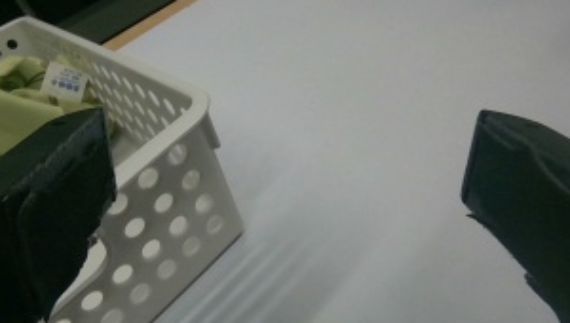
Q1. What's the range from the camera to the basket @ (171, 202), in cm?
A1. 16.5 centimeters

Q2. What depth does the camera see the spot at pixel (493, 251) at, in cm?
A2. 17.4 centimeters

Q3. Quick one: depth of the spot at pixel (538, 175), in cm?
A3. 7.7 centimeters

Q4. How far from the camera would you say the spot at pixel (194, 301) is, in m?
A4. 0.189 meters

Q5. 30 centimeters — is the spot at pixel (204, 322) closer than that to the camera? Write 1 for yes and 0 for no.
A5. 1

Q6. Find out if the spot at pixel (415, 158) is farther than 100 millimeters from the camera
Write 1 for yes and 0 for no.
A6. 1

